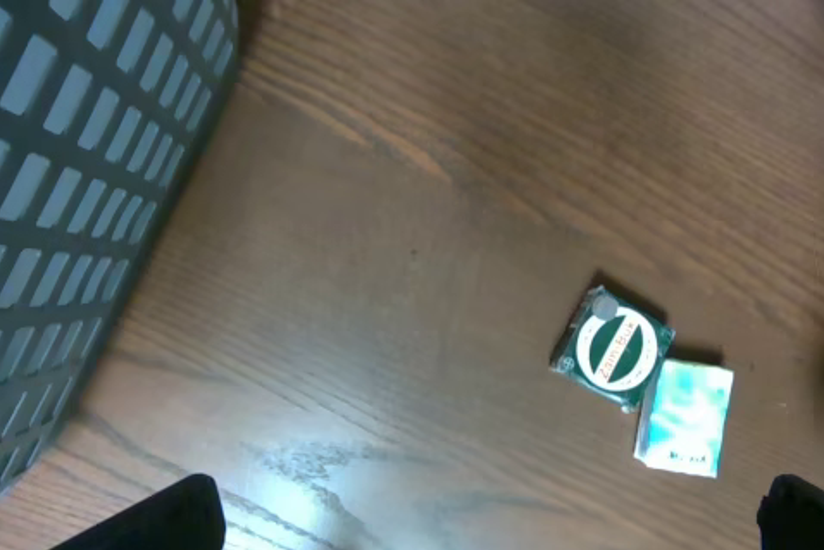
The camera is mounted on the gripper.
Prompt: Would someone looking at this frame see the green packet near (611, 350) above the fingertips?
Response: Yes.

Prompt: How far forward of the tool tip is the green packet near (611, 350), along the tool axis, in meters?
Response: Around 0.256 m to go.

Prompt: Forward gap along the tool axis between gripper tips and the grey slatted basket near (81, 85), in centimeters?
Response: 15.6 cm forward.

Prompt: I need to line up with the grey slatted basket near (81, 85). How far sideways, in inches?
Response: 6.1 in left.

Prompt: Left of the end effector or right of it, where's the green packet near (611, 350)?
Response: Hmm, right.

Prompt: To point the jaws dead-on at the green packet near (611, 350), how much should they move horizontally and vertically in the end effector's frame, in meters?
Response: You'd move 0.083 m right and 0.117 m down.

